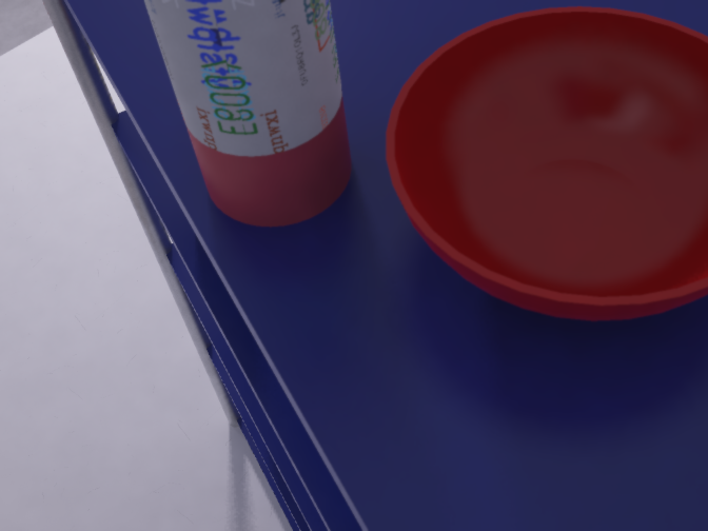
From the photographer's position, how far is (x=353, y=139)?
1.255 ft

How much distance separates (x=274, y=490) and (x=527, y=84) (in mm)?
626

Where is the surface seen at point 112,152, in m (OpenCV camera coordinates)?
(-0.165, -0.077, 0.629)

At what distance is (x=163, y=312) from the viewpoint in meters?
1.054

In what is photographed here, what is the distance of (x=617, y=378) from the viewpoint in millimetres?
304

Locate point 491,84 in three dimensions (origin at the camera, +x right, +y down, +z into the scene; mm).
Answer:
(55, -72, 360)

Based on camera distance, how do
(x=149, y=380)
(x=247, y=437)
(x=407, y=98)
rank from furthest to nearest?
(x=149, y=380)
(x=247, y=437)
(x=407, y=98)

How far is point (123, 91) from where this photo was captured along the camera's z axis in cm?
41.3

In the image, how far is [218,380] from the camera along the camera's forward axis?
880 mm

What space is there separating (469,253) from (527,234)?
0.092ft

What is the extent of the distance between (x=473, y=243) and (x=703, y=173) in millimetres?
92

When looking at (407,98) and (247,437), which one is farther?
(247,437)

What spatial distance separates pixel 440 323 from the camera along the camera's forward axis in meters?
0.324

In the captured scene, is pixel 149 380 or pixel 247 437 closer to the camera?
pixel 247 437

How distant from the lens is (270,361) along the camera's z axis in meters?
0.329

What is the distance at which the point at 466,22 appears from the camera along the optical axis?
421 mm

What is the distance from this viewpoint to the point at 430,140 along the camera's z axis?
345 millimetres

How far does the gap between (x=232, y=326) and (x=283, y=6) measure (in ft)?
0.829

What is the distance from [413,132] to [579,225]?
2.83 inches

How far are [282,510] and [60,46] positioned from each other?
81.5 centimetres

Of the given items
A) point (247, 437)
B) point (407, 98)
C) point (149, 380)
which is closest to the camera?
point (407, 98)

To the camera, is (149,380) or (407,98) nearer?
(407,98)

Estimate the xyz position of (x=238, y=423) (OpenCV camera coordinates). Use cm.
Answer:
(-11.9, 16.2, 94.5)
